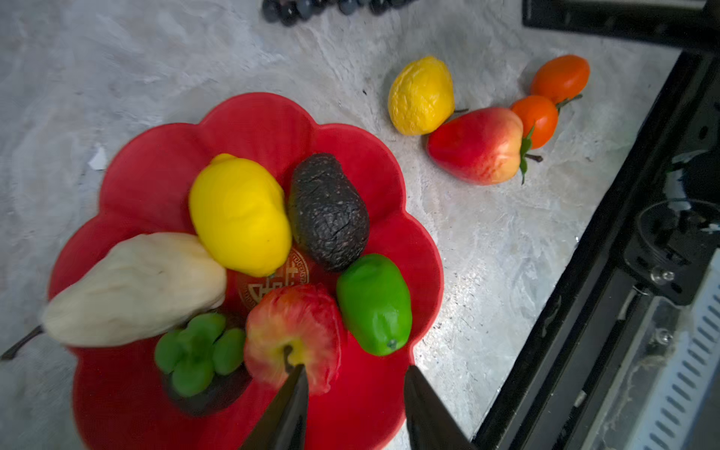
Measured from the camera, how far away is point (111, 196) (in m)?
0.18

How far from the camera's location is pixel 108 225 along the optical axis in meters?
0.17

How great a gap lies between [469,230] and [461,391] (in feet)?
0.42

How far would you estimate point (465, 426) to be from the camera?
207 millimetres

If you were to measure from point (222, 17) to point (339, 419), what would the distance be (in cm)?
35.3

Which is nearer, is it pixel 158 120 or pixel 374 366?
pixel 374 366

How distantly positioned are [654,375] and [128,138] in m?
0.50

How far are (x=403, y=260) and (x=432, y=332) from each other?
7.3 centimetres

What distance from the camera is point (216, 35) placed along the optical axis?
0.827ft

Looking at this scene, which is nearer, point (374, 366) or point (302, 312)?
point (302, 312)

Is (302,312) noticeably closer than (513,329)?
Yes

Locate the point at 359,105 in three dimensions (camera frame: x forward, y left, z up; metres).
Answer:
(0.247, -0.005, 0.114)

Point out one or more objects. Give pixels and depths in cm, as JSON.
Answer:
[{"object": "red scalloped fruit bowl", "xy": [264, 116], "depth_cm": 19.4}, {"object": "yellow lemon", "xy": [239, 214], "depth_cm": 16.5}]

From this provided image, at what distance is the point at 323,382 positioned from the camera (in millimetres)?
149

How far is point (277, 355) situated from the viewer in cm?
14.6

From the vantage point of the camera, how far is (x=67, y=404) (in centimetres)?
19.8

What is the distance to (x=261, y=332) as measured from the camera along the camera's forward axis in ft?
0.48

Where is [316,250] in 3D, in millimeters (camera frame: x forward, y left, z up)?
(169, 26, -12)
